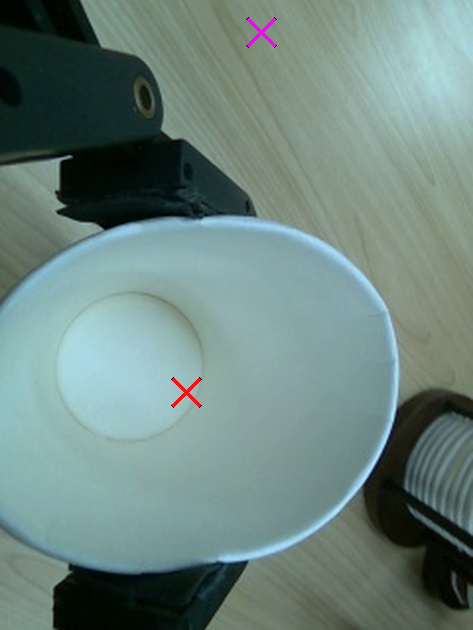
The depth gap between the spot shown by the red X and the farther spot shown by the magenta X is 4 centimetres.
